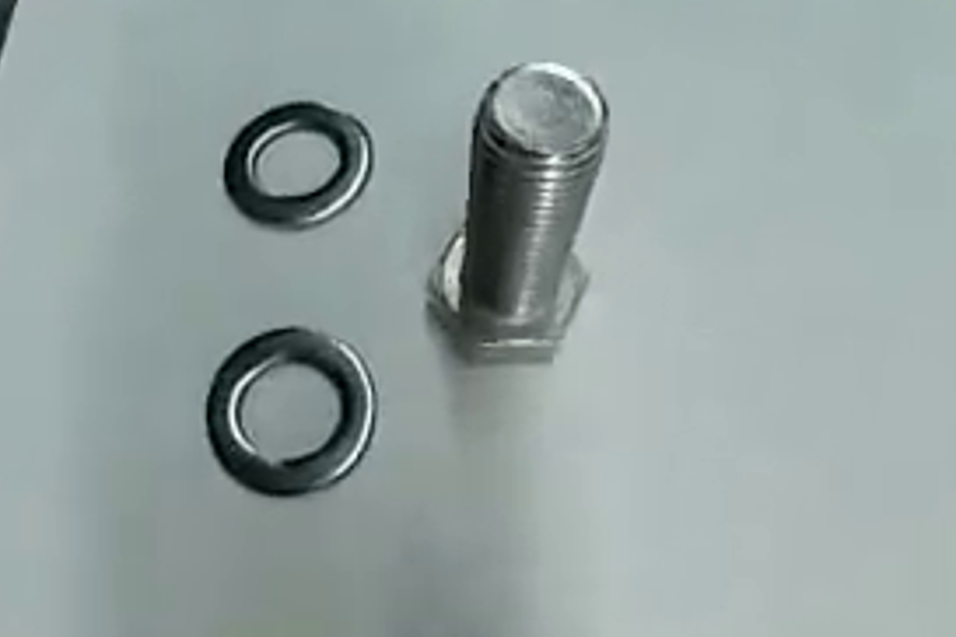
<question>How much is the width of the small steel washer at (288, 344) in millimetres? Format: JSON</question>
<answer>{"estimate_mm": 35}</answer>
